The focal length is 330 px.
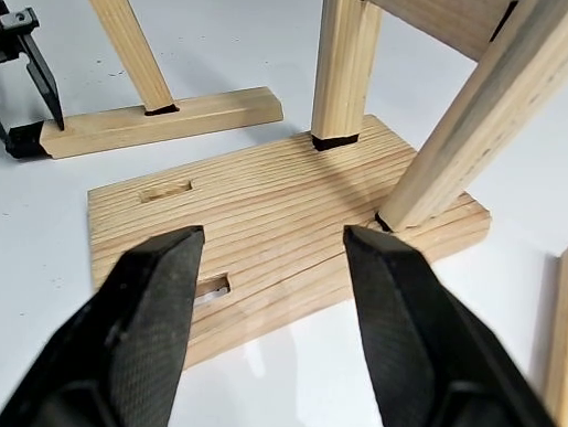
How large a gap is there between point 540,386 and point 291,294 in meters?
0.13

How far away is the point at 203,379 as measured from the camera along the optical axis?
0.560ft

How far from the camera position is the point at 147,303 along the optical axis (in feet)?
0.22

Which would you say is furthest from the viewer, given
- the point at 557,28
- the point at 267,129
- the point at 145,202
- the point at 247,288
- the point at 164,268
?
the point at 267,129

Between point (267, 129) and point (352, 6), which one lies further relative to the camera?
point (267, 129)

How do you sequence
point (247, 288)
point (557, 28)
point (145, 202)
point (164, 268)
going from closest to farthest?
1. point (164, 268)
2. point (557, 28)
3. point (247, 288)
4. point (145, 202)

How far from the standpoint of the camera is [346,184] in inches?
8.91

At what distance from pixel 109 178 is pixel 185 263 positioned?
8.71 inches

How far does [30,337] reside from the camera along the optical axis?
18.9 centimetres

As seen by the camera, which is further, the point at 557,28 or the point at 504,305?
the point at 504,305

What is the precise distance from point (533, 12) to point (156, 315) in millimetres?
143

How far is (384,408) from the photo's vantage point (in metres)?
0.07

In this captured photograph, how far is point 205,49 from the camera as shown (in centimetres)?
42.7

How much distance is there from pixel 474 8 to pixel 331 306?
0.514ft

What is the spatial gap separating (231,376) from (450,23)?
0.639 feet

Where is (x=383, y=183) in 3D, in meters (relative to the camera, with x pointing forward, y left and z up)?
(0.226, -0.067, 0.020)

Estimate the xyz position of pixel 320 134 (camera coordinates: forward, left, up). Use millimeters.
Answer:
(247, -27, 59)

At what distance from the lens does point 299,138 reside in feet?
0.86

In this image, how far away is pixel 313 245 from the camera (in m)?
0.19

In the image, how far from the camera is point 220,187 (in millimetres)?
229

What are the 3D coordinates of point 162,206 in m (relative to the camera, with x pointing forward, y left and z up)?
(0.219, 0.079, 0.004)

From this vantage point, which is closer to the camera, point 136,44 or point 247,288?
point 247,288
